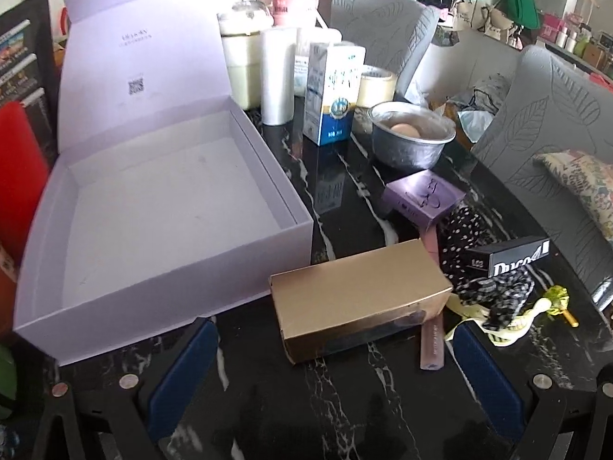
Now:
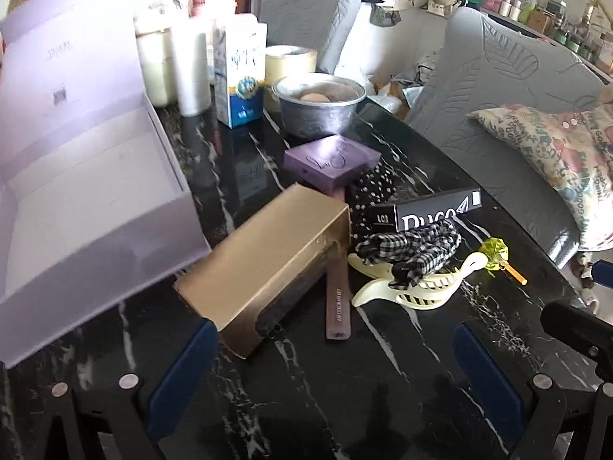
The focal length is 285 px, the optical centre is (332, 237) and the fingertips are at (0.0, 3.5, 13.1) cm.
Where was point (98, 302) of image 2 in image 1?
[186, 315]
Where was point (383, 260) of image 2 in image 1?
[477, 303]
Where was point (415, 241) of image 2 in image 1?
[500, 286]
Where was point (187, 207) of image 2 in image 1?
[303, 237]
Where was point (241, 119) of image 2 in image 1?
[330, 139]
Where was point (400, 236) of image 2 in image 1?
[491, 281]
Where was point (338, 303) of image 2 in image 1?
[434, 338]
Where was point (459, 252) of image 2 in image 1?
[530, 296]
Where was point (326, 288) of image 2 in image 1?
[422, 323]
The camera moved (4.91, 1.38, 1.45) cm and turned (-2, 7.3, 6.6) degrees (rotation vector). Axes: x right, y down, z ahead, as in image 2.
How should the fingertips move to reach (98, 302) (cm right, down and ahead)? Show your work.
Same point in image 1: (186, 315)
Lens distortion: too large to triangulate
Estimated depth ≈ 14.1 cm
Right of the camera ≈ -15.9 cm
Down from the camera ≈ 4.4 cm
From the fingertips = (right, down, depth) - fingertips = (-15.9, 4.4, 14.1) - (0.0, 3.5, 13.1) = (-15.9, 0.9, 1.0) cm
Between the fingers? no
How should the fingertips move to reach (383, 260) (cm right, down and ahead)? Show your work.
Same point in image 1: (477, 303)
Lens distortion: too large to triangulate
Estimated depth ≈ 17.2 cm
Right of the camera = (x - centre x) · depth / focal length = (383 - 332) · 17.2 / 285 = 3.1 cm
Down from the camera = (y - centre y) · depth / focal length = (260 - 237) · 17.2 / 285 = 1.4 cm
From the fingertips = (right, down, depth) - fingertips = (3.1, 1.4, 17.2) - (0.0, 3.5, 13.1) = (3.1, -2.1, 4.1) cm
Between the fingers? no
